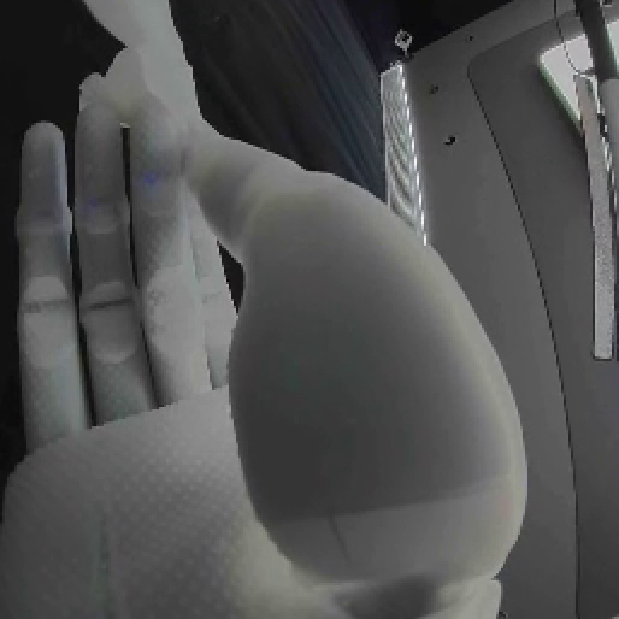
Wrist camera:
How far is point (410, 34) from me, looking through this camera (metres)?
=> 2.403 metres, roughly.
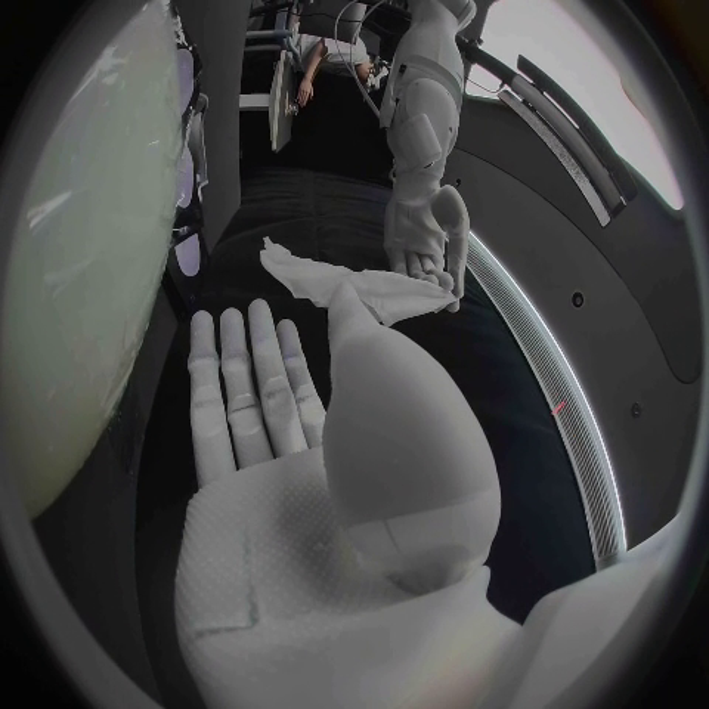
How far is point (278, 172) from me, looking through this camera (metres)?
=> 1.717 metres, roughly.
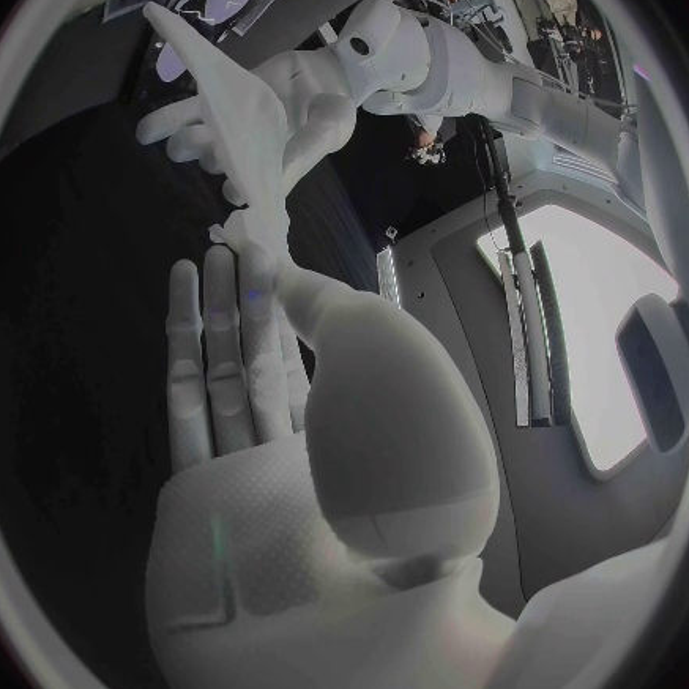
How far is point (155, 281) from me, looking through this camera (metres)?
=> 0.367 metres, roughly.
